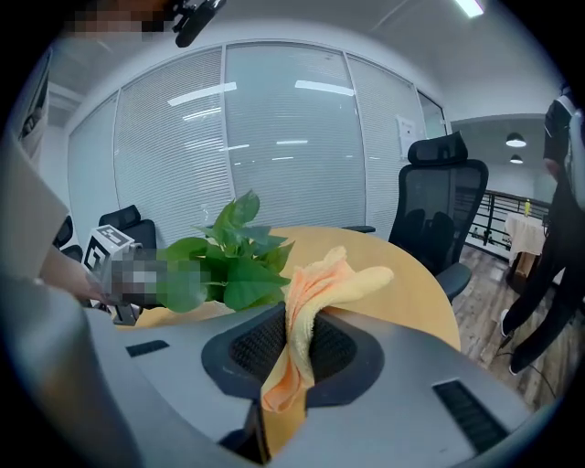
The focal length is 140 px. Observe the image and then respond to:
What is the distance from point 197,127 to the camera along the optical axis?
2.415ft

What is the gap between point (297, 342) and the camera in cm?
8.6

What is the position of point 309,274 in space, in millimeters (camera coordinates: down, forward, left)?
(31, 103, -12)

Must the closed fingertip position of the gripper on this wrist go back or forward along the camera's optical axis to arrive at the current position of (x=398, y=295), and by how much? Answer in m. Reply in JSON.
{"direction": "forward", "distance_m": 0.140}

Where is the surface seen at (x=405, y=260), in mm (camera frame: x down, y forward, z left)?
(85, 357, -345)

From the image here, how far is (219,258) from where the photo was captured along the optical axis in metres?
0.146

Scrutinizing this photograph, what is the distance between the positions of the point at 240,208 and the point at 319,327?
0.619ft

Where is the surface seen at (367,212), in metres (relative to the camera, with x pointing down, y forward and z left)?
(-0.207, 1.242, -0.715)

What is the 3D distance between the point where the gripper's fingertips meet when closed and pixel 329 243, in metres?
0.485

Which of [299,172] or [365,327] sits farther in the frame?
[299,172]

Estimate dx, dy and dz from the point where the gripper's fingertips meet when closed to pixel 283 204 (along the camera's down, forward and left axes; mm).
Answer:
(-280, 936, 74)

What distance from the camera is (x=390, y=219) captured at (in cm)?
134.7

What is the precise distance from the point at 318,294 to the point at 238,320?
5.6 centimetres

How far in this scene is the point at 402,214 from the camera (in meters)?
0.723

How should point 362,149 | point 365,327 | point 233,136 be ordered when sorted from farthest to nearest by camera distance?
1. point 362,149
2. point 233,136
3. point 365,327

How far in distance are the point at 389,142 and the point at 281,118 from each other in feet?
3.623

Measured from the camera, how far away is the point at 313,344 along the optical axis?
8.5cm

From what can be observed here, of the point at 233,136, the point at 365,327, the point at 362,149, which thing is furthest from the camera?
the point at 362,149

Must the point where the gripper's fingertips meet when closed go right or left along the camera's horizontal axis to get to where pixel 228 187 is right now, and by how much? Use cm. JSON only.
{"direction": "left", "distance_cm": 47.2}

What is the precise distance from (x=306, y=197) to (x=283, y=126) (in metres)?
0.580

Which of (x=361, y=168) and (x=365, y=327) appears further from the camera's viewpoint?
(x=361, y=168)

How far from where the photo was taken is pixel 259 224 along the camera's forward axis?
3.393 feet

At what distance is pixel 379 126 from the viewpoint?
3.376 ft

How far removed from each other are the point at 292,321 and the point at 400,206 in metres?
0.963

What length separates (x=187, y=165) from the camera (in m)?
0.799

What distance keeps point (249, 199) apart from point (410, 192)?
3.001ft

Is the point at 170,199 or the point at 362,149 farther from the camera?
the point at 362,149
